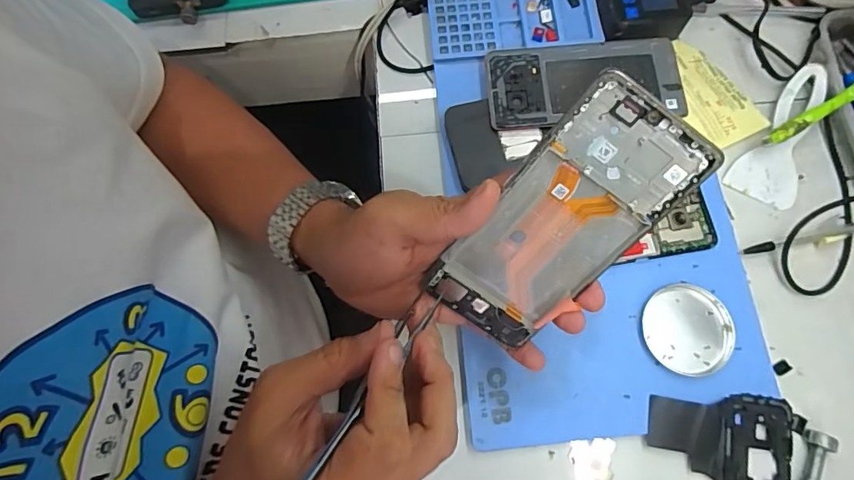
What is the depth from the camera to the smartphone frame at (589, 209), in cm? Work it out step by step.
Opposite edges: (670, 110), (473, 326)
True span across the line of sight ≈ 15.9 cm
Span in the image = sqrt((670 - 473)^2 + (326 - 110)^2) = 292 px
Focal length ≈ 480 px
Distance = focal length * true span / span in the image = 480 * 15.9 / 292 = 26.1 cm
